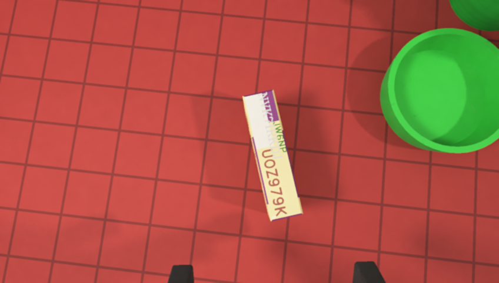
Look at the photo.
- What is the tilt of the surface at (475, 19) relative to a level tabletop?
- Roughly 83°
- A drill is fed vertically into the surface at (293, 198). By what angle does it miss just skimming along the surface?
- Roughly 90°
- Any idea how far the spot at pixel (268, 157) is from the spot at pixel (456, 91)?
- Roughly 0.124 m
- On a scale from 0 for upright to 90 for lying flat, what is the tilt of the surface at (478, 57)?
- Roughly 9°
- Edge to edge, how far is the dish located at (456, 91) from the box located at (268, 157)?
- Roughly 0.062 m
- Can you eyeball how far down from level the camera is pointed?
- Roughly 83°
